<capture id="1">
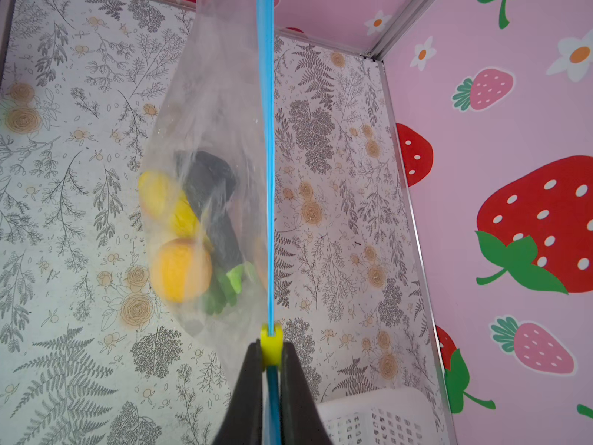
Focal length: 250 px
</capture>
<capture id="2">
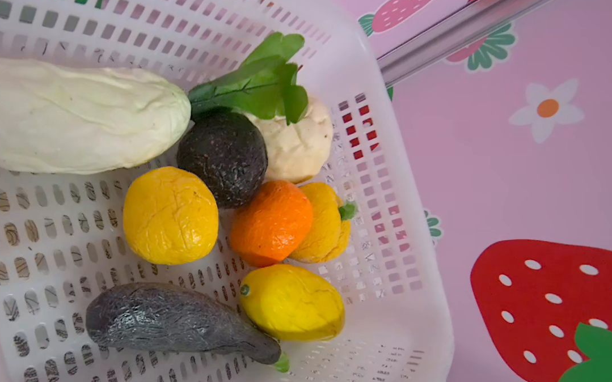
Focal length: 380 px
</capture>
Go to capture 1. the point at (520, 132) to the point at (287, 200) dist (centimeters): 39.4
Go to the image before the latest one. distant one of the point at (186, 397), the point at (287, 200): point at (287, 200)
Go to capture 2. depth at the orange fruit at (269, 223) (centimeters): 25.5
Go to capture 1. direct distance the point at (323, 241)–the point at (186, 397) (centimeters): 30.7
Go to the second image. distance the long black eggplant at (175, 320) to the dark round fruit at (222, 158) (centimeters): 9.9
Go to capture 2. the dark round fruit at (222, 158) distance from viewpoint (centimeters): 23.4
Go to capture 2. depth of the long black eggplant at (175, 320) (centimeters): 17.5
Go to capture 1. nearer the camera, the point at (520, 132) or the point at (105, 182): point at (105, 182)
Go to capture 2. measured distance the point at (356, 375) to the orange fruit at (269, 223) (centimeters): 11.8
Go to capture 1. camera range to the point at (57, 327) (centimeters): 28.3
